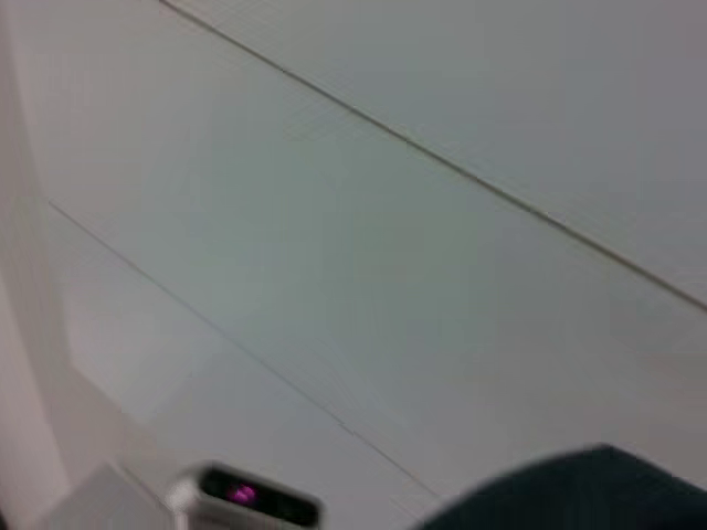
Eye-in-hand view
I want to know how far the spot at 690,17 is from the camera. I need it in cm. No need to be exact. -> 36 centimeters.
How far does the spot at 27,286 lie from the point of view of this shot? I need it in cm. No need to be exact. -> About 118 centimeters.
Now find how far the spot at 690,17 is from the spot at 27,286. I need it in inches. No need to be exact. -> It's about 44 inches.
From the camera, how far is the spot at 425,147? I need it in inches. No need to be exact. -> The depth is 20 inches.
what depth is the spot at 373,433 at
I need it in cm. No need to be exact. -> The depth is 75 centimeters.
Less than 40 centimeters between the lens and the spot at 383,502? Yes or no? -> no
